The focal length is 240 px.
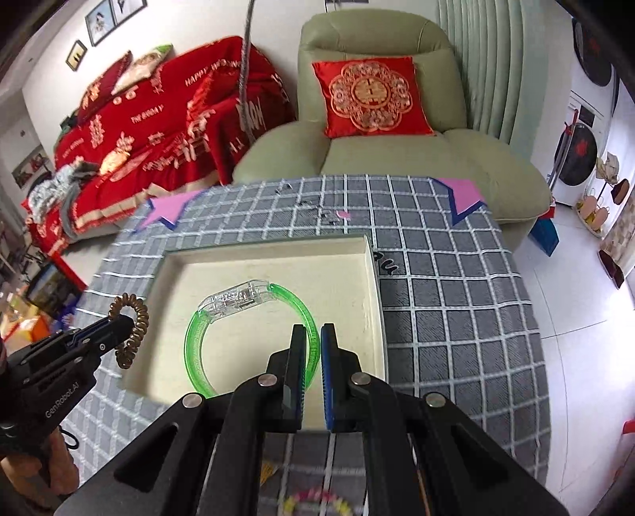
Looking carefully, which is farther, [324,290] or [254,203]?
[254,203]

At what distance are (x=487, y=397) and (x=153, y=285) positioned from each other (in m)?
0.43

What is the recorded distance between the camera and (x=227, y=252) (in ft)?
1.03

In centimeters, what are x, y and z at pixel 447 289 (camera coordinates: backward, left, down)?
(-26.0, -16.4, 2.2)

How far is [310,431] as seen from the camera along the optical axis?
0.627 feet

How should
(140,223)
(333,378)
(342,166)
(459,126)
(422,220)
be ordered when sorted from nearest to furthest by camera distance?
(333,378)
(422,220)
(140,223)
(342,166)
(459,126)

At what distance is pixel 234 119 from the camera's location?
73.2 centimetres

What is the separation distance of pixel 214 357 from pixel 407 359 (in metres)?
0.20

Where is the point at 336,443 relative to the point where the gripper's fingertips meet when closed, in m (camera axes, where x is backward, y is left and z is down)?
(-0.052, -0.022, 0.120)

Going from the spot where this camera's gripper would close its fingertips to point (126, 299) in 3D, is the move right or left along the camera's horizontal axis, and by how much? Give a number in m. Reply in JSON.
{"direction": "left", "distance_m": 0.153}

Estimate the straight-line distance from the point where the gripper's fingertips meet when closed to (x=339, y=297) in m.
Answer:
0.15

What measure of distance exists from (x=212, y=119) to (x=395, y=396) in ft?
2.92

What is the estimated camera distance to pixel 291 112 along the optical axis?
4.048 feet

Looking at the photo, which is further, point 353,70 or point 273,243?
point 353,70

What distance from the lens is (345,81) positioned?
70.0cm

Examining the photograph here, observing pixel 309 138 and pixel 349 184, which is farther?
pixel 309 138

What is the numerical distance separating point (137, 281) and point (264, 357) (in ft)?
0.90

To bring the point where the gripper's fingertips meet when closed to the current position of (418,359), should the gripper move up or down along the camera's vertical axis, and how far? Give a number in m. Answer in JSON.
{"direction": "down", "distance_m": 0.052}

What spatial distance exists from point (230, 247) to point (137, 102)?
1.69 metres

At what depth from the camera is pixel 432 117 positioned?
757 millimetres

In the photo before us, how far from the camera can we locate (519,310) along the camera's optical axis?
218mm

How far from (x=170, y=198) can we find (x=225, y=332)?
400mm

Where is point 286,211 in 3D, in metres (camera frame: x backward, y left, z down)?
(-0.375, 0.038, -0.094)

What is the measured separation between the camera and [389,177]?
1.325 ft

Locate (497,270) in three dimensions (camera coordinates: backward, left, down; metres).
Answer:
(-0.258, -0.251, -0.001)

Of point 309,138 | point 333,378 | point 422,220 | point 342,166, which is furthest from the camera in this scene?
point 309,138

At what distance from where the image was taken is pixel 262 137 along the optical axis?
710mm
